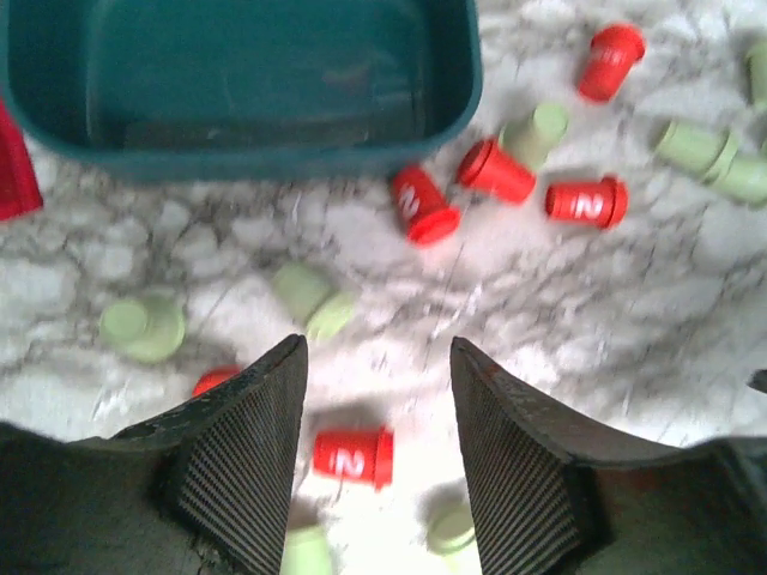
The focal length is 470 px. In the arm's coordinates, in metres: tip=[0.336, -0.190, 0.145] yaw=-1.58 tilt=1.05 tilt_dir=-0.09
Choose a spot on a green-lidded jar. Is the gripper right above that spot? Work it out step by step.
Green-lidded jar: pixel (145, 326)
Spot straight below the gripper: (342, 356)
Error right in the image ~ -0.102 m
Error up in the image ~ 0.014 m
Image right, in the arm's axes = (cos(yaw), sin(yaw)) = (cos(-1.58), sin(-1.58)) = (-0.009, -1.000)
Image up, in the arm's axes = (-sin(yaw), cos(yaw)) = (1.000, -0.009)
Move = error right * image right + error up * image up = -0.102 * (-0.009, -1.000) + 0.014 * (1.000, -0.009) = (0.015, 0.102) m
Goal = tip + move = (0.336, -0.190) + (0.015, 0.102) = (0.351, -0.088) m
Length of the move = sqrt(0.015**2 + 0.102**2) = 0.103 m
Lined up (within 0.02 m)? 0.103 >= 0.02, so no
